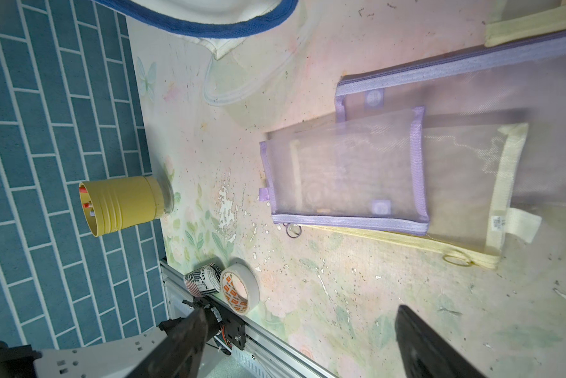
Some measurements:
How far am I from the purple pouch at 344,173, measured at the fingertips? Measure in millimetres. Answer in JSON.
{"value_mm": 199}
How far away from the fingertips is the yellow pouch at 467,193? Measure in millimetres. Answer in JSON.
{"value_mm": 199}
how far away is the tape from the camera in this shot
Measure in millimetres. Answer in JSON.
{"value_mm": 440}
Quick sanity check: is the roll closer than 1000 mm to the end effector tips? Answer in JSON.
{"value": true}
Give the horizontal offset in the image from the fingertips to the tape. Measure in millimetres. Answer in JSON. Positive means right.
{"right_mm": -131}
